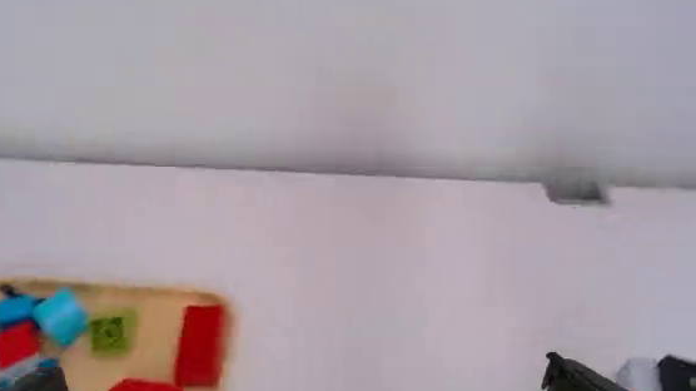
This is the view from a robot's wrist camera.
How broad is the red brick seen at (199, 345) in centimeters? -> 3.8
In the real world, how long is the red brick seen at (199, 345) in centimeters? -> 6.7
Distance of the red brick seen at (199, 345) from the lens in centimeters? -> 39.8
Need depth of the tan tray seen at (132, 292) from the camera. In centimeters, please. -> 45.5
